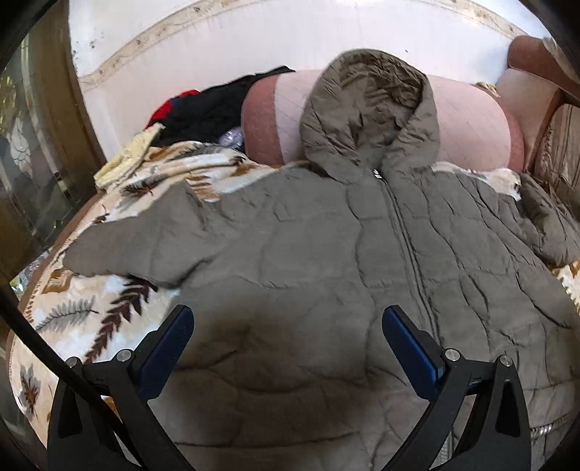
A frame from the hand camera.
From where the picture was taken, point x=108, y=216 is about 0.428m away.
From point x=373, y=328 to point x=358, y=356 it is 0.028m.
Point x=129, y=99 has a depth from the camera of 0.654m.
